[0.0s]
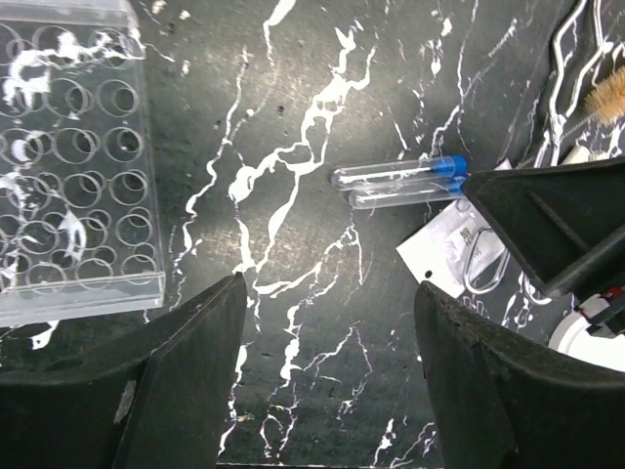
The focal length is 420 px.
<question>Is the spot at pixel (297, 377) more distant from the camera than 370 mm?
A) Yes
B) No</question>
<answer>B</answer>
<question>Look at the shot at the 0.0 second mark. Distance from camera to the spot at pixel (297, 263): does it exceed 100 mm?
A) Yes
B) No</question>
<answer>A</answer>
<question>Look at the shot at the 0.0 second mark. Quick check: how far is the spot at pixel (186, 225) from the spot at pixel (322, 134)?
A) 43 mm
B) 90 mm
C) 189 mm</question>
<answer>B</answer>
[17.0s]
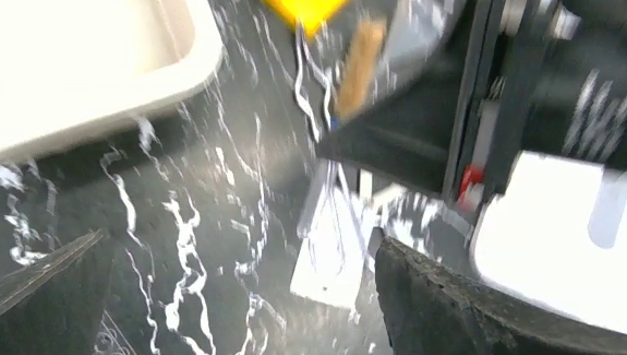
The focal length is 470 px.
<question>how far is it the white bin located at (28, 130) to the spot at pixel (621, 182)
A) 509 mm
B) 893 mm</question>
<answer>A</answer>
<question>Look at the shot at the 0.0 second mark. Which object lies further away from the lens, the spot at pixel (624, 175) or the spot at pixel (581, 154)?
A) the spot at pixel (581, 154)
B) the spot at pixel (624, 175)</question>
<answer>A</answer>
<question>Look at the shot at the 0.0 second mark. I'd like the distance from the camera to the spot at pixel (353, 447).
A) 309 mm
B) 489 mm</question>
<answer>A</answer>
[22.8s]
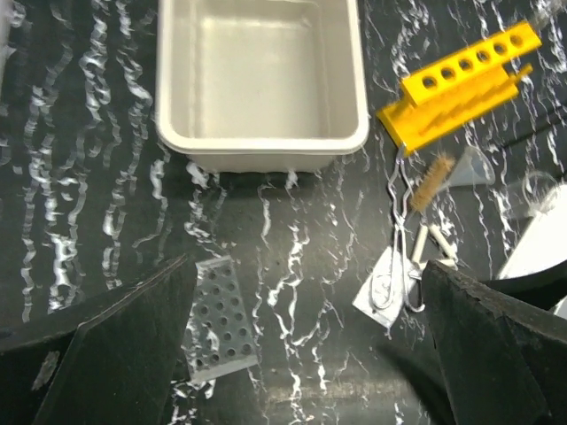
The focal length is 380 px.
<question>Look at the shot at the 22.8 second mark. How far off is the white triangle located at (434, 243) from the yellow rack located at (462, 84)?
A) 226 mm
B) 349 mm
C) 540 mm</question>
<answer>A</answer>
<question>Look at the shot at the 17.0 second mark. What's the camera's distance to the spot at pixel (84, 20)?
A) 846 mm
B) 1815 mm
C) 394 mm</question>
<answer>C</answer>
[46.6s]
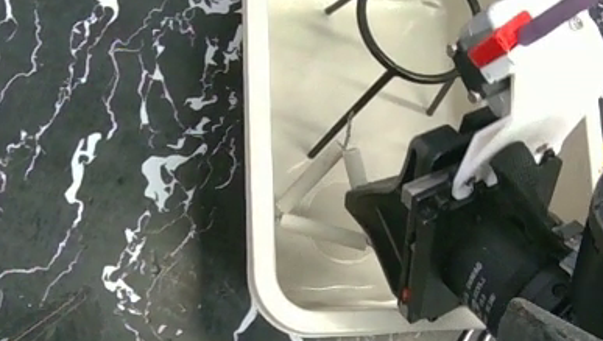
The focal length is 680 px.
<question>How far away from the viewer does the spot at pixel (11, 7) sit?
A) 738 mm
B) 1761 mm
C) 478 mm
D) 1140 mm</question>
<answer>C</answer>
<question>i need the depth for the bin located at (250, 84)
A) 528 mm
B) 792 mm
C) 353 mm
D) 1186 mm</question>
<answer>C</answer>
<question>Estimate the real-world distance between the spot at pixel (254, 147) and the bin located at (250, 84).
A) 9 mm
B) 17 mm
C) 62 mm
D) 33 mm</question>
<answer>D</answer>
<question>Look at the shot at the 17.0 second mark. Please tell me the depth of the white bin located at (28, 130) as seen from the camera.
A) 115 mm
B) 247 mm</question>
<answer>B</answer>
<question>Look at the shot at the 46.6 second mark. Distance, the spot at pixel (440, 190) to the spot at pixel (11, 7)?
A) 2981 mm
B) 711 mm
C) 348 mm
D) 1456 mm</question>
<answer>C</answer>
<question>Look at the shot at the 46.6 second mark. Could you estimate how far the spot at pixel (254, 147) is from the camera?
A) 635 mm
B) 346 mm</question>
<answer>B</answer>
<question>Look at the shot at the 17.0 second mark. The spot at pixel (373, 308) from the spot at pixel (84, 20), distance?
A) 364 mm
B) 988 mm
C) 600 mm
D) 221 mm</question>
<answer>A</answer>
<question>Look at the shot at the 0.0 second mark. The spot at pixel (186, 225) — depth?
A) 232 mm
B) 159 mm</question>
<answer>A</answer>
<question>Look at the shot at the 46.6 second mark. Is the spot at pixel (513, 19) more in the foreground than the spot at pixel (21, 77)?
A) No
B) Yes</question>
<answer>B</answer>
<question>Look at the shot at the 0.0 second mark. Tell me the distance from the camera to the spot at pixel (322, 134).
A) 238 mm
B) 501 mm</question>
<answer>A</answer>
